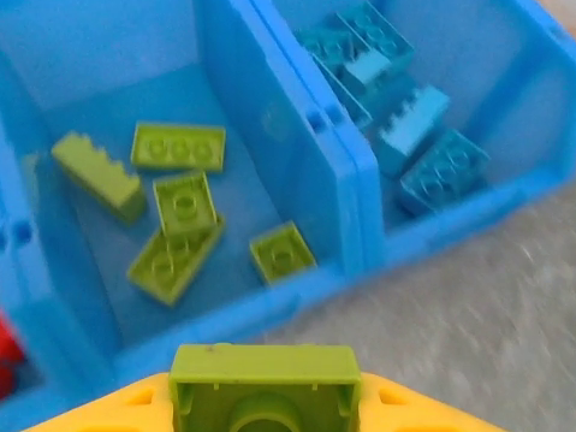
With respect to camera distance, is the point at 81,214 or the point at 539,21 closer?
the point at 539,21

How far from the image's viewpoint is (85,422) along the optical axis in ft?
0.227

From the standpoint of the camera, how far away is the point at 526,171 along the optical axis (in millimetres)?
321

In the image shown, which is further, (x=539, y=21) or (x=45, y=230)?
(x=539, y=21)

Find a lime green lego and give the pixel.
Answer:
(265, 418)

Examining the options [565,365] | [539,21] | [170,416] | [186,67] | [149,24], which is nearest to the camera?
[170,416]

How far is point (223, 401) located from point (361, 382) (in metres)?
0.024

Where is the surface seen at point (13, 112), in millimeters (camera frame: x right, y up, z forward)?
(-149, 56, 248)

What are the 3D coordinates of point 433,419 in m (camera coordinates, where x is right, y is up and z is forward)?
(0.022, -0.031, 0.073)

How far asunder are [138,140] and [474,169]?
0.239 metres

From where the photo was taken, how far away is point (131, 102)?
14.12 inches

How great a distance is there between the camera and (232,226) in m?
0.322

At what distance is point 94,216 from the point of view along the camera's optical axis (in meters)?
0.315

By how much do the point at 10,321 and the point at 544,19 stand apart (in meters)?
0.314

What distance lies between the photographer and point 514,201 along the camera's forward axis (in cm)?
29.3

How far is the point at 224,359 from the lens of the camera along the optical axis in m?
0.083

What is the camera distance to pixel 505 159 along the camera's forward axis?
33.3cm

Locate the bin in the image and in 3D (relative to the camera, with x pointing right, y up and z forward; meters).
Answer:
[241, 319], at (-0.025, -0.054, 0.244)

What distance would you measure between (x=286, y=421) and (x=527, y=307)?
0.953 feet
